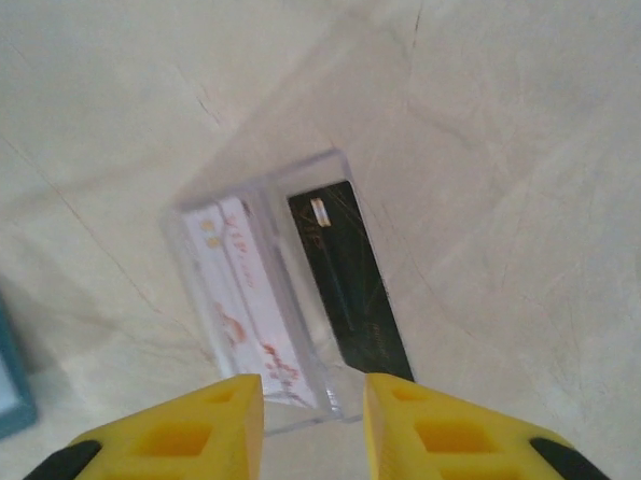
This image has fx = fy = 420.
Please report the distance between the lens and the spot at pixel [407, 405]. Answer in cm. 7.4cm
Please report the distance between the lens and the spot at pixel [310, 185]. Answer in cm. 21.3cm
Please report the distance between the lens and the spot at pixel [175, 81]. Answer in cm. 19.9cm
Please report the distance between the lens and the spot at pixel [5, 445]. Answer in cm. 20.4cm
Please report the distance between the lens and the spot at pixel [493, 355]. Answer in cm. 23.7cm
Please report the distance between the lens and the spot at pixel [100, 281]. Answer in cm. 20.3cm
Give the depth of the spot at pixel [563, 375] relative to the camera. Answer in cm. 24.5cm
